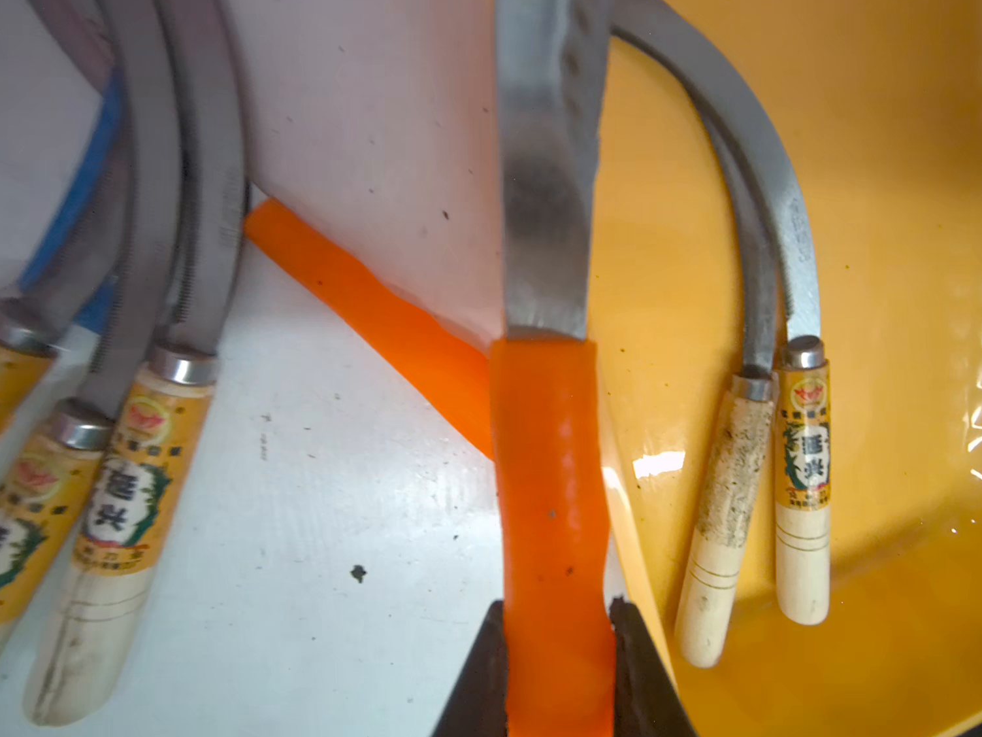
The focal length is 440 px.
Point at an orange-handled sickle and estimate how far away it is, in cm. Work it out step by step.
Location: (554, 514)
Opposite edges: (505, 559), (605, 555)
Apparent span = sqrt((605 - 505)^2 + (559 - 555)^2) = 100 px
Real span: about 1.8 cm
Depth = focal length * real span / apparent span = 440 * 1.8 / 100 = 7.9 cm
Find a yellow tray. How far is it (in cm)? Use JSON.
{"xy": [977, 119], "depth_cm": 19.5}
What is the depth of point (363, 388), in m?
0.171
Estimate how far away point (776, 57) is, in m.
0.170
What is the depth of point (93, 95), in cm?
13.3
